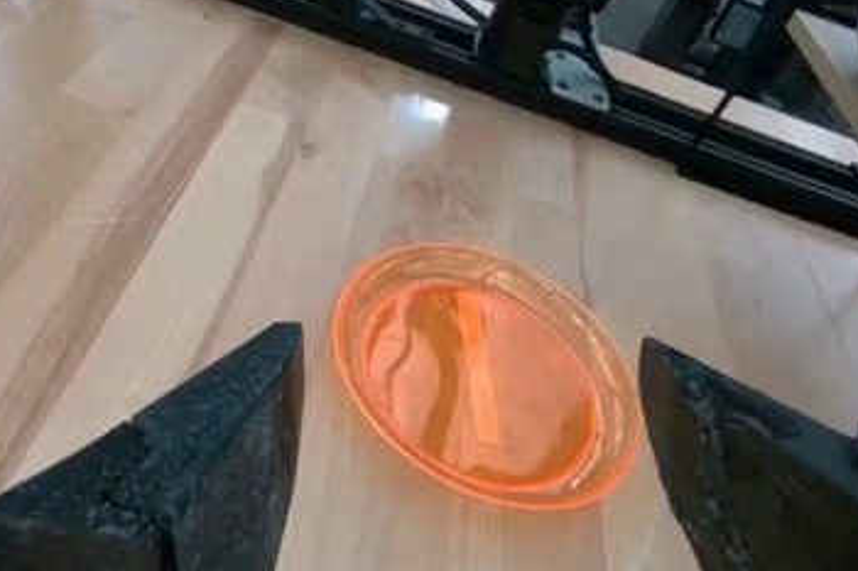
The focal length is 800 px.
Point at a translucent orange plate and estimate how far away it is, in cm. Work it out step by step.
Location: (486, 378)
Endpoints: (338, 302), (636, 451)
Size in the image = √((636 - 338)² + (451 - 302)²) = 333 px
True size ≈ 15.9 cm
Distance from the camera = focal length · true size / size in the image = 800 · 15.9 / 333 = 38.2 cm
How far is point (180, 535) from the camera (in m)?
0.06
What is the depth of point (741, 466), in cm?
7.9
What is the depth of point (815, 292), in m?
0.54
